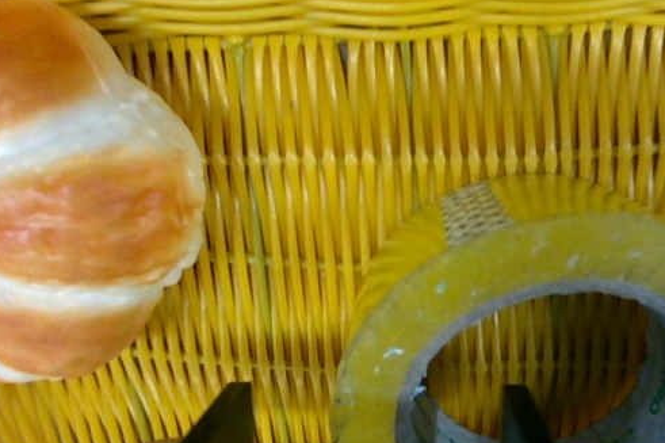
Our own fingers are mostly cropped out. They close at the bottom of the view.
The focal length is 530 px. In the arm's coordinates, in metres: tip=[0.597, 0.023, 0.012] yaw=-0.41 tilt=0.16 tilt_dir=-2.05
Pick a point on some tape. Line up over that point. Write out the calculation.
Tape: at (574, 361)
Going straight down, the gripper lands at: (376, 423)
Error right in the image ≈ 0.064 m
Error up in the image ≈ 0.015 m
Image right, in the arm's axes = (cos(yaw), sin(yaw)) = (cos(-0.41), sin(-0.41)) = (0.917, -0.399)
Image up, in the arm's axes = (-sin(yaw), cos(yaw)) = (0.399, 0.917)
Move = error right × image right + error up × image up = 0.064 × (0.917, -0.399) + 0.015 × (0.399, 0.917) = (0.065, -0.012) m
Goal = tip + move = (0.597, 0.023) + (0.065, -0.012) = (0.662, 0.011) m
Length of the move = √(0.065² + (-0.012)²) = 0.066 m
Lined up to begin with (within 0.02 m)? 0.066 ≥ 0.02, so no
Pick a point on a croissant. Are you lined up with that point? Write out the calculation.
Croissant: at (72, 184)
Going straight down, the gripper lands at: (376, 423)
Error right in the image ≈ -0.058 m
Error up in the image ≈ 0.084 m
Image right, in the arm's axes = (cos(yaw), sin(yaw)) = (cos(-0.41), sin(-0.41)) = (0.917, -0.399)
Image up, in the arm's axes = (-sin(yaw), cos(yaw)) = (0.399, 0.917)
Move = error right × image right + error up × image up = -0.058 × (0.917, -0.399) + 0.084 × (0.399, 0.917) = (-0.020, 0.100) m
Goal = tip + move = (0.597, 0.023) + (-0.020, 0.100) = (0.577, 0.123) m
Length of the move = √((-0.020)² + 0.100²) = 0.102 m
Lined up (within 0.02 m)? 0.102 ≥ 0.02, so no
